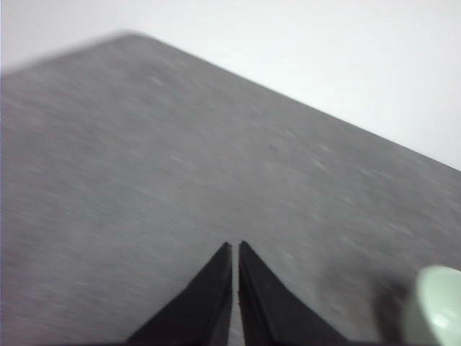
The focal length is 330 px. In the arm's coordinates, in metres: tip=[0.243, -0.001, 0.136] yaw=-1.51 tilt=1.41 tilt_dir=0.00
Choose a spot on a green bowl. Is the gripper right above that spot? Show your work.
Green bowl: pixel (431, 321)
Spot straight below the gripper: below the picture
Gap right in the picture: about 0.169 m
Gap up in the picture: about 0.054 m
Picture right, in the arm's axes = (cos(yaw), sin(yaw)) = (cos(-1.51), sin(-1.51)) = (0.061, -0.998)
Picture up, in the arm's axes = (-sin(yaw), cos(yaw)) = (0.998, 0.061)
Move = gap right * picture right + gap up * picture up = 0.169 * (0.061, -0.998) + 0.054 * (0.998, 0.061) = (0.064, -0.165) m
New position = tip + move = (0.243, -0.001) + (0.064, -0.165) = (0.307, -0.166) m
Length of the move = sqrt(0.064^2 + (-0.165)^2) = 0.177 m
Lined up (within 0.02 m)? 0.177 >= 0.02, so no
